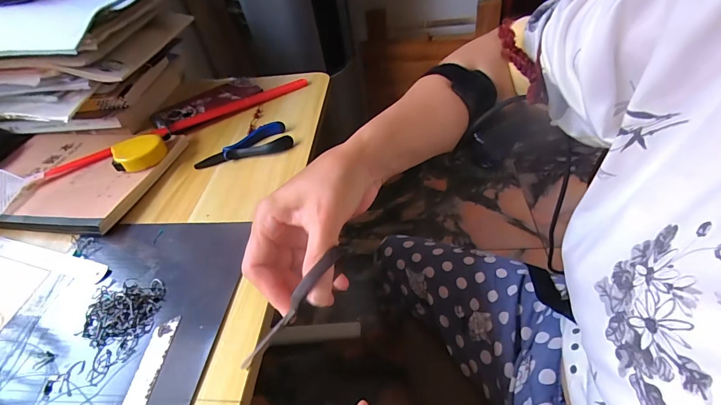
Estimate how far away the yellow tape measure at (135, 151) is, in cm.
43.6
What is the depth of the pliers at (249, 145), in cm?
45.2
